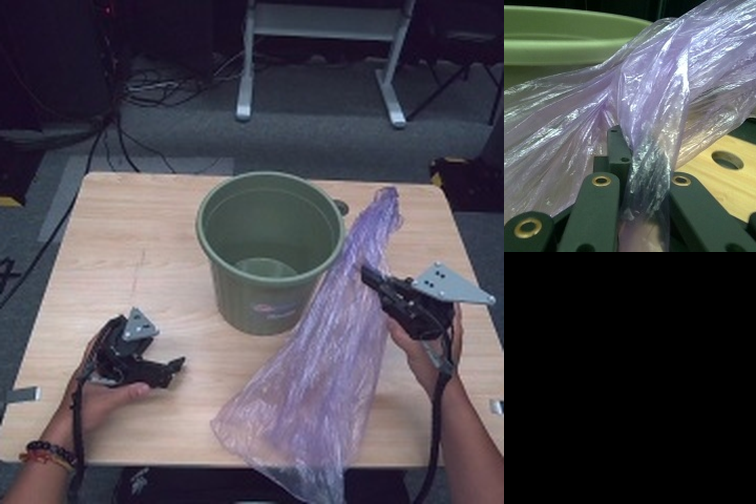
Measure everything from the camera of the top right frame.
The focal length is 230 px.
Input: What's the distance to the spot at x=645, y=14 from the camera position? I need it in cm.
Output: ~145.7 cm
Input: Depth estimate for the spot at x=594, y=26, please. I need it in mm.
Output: ~294 mm
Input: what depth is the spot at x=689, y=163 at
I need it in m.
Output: ~0.371 m
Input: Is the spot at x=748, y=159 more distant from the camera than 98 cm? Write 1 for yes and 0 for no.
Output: 0
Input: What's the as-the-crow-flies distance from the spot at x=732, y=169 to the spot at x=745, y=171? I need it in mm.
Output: ~19 mm
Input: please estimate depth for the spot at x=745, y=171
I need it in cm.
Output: ~36.9 cm
